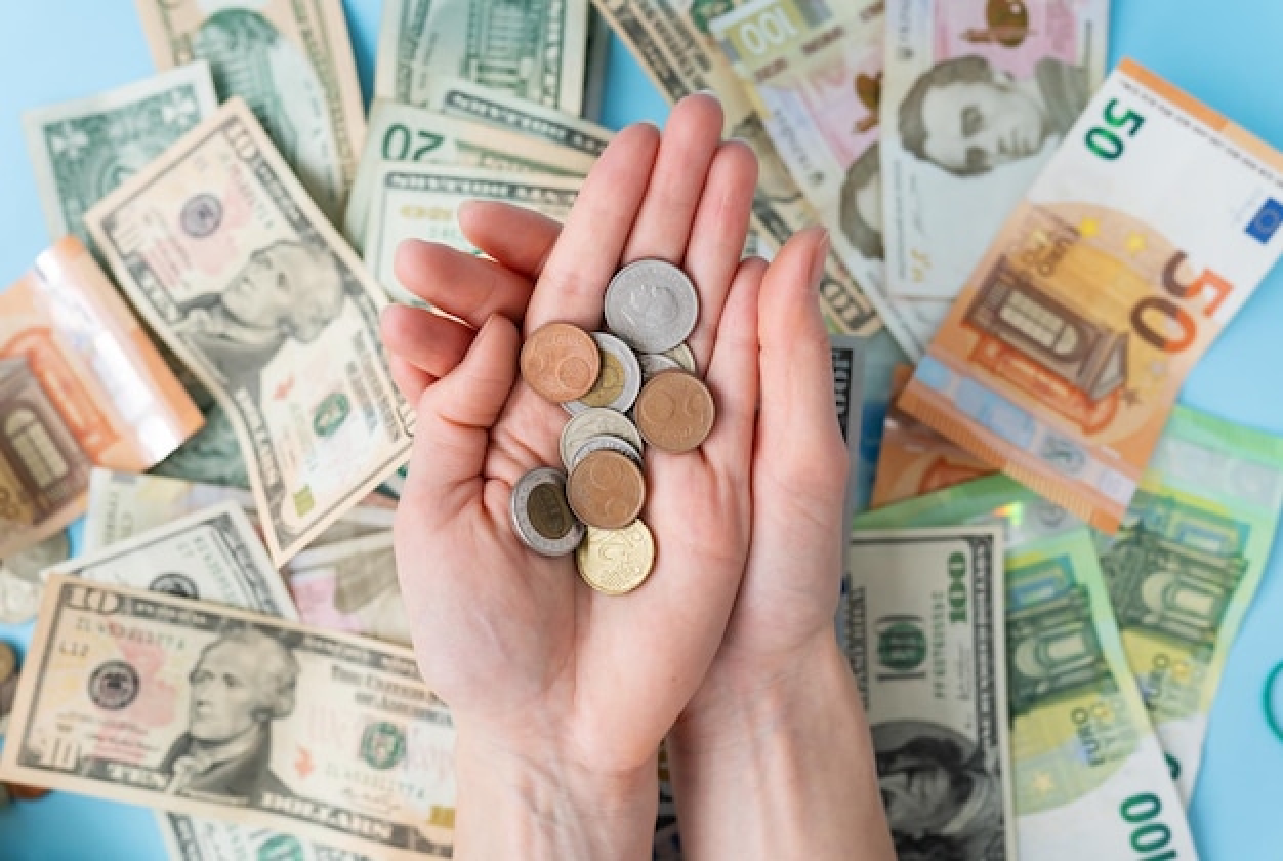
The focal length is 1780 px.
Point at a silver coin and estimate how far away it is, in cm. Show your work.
Pixel: (650, 306)
Edge pixels: (609, 283), (693, 329)
Size in pixels = √((693 - 609)² + (329 - 283)²) = 96 px
Physical size ≈ 2.6 cm
Depth = focal length × physical size / size in pixels = 1780 × 2.6 / 96 = 48.2 cm
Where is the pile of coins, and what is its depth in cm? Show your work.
Pixel: (611, 421)
Edge pixels: (583, 577), (652, 261)
Size in pixels = √((652 - 583)² + (577 - 261)²) = 323 px
Physical size ≈ 8.8 cm
Depth = focal length × physical size / size in pixels = 1780 × 8.8 / 323 = 48.5 cm
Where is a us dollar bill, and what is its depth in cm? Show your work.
Pixel: (263, 320)
Edge pixels: (177, 144), (353, 501)
Size in pixels = √((353 - 177)² + (501 - 144)²) = 398 px
Physical size ≈ 13.6 cm
Depth = focal length × physical size / size in pixels = 1780 × 13.6 / 398 = 60.8 cm
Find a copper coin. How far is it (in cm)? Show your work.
Pixel: (560, 361)
Edge pixels: (527, 339), (593, 384)
Size in pixels = √((593 - 527)² + (384 - 339)²) = 80 px
Physical size ≈ 2.1 cm
Depth = focal length × physical size / size in pixels = 1780 × 2.1 / 80 = 46.7 cm
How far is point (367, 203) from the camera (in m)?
0.604
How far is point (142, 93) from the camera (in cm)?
61.4
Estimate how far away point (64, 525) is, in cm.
62.2
